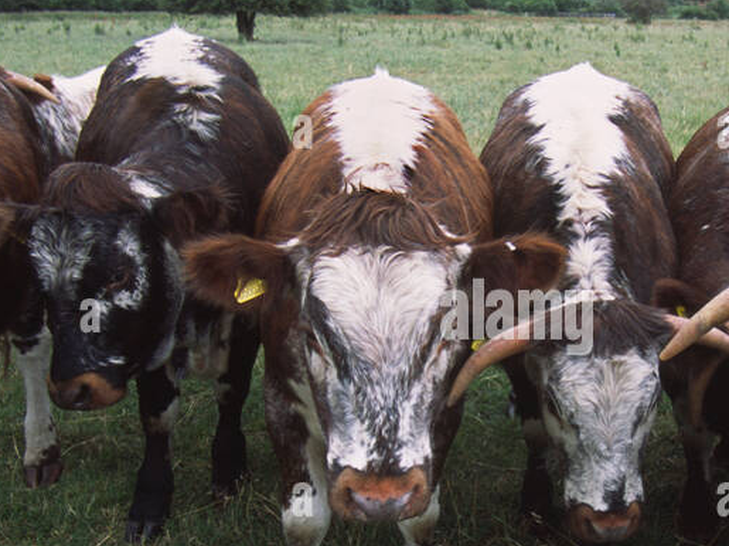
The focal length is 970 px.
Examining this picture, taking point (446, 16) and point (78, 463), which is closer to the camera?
point (78, 463)

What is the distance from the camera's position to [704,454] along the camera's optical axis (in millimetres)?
4961

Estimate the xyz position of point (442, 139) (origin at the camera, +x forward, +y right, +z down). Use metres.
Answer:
(5.60, 0.45, -0.75)

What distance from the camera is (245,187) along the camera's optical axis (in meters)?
6.21

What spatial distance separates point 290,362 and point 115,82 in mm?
3841

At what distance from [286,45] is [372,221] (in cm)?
3220

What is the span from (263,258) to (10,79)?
410 cm

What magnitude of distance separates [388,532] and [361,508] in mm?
1920

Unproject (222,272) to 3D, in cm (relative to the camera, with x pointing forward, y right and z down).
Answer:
(414, -56, 1)

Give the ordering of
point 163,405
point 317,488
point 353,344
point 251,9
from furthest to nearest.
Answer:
point 251,9
point 163,405
point 317,488
point 353,344

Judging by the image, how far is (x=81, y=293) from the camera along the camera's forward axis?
504 centimetres

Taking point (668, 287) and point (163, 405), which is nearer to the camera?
point (668, 287)

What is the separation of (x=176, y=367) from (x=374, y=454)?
7.75ft

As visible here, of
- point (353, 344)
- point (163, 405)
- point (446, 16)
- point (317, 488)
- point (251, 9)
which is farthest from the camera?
point (446, 16)

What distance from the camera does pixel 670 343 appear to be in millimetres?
3594

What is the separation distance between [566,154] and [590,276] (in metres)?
1.04

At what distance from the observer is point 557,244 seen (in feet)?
13.6

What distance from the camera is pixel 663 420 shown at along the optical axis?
255 inches

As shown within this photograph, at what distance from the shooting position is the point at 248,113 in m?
6.86

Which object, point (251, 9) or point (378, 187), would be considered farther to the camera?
point (251, 9)

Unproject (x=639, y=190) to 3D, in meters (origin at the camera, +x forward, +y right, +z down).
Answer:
(5.09, 1.46, -0.44)

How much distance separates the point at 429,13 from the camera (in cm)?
6117

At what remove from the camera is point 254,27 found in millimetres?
44161
